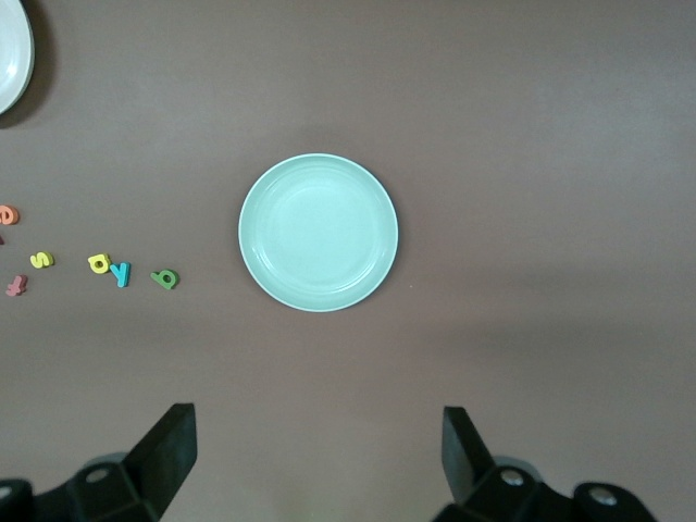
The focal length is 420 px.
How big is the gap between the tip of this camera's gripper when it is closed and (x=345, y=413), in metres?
0.46

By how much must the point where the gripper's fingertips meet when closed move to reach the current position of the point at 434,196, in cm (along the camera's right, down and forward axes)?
(11.6, -14.4, 36.7)

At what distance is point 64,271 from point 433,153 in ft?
1.70

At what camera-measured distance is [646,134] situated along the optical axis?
1.657 ft

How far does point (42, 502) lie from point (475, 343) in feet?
1.74

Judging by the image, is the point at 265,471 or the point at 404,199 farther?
the point at 265,471

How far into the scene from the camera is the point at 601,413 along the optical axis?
58.3cm

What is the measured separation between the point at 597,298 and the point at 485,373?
17.7 centimetres

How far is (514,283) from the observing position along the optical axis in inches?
21.66

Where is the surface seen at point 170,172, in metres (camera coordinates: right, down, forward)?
(-0.232, -0.116, 0.538)

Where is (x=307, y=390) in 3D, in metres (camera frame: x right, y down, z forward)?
(-0.062, 0.182, 0.595)

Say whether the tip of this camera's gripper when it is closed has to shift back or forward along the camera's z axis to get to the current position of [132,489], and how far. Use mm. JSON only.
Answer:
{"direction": "back", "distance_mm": 57}

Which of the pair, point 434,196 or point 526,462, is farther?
point 526,462

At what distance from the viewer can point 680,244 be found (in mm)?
531

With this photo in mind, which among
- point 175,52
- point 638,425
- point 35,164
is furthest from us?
point 638,425

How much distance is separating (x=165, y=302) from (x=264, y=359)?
0.514ft

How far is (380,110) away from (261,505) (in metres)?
0.60

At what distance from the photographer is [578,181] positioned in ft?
1.71

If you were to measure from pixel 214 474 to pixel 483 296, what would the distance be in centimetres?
47.7

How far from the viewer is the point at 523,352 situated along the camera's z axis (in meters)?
0.57

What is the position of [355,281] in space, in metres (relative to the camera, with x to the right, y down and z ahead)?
(0.006, 0.024, 0.550)

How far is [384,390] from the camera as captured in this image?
590mm

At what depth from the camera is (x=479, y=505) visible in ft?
0.31

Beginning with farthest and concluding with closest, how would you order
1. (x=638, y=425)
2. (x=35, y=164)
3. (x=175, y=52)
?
1. (x=638, y=425)
2. (x=35, y=164)
3. (x=175, y=52)

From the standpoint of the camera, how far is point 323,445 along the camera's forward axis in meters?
0.61

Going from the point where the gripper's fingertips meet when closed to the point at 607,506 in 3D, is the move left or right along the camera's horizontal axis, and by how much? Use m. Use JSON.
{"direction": "right", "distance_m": 0.067}
